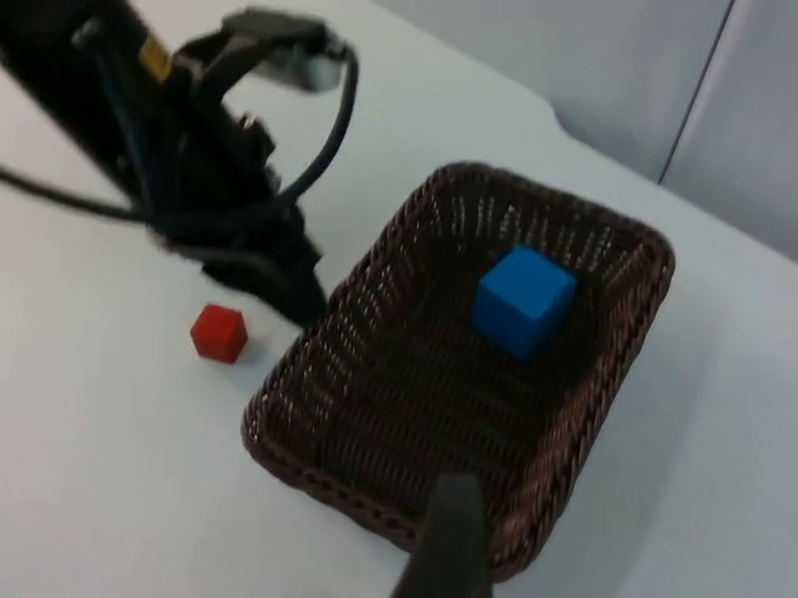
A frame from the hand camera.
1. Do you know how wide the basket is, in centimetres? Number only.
19.4
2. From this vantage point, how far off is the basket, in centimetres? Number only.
48.1
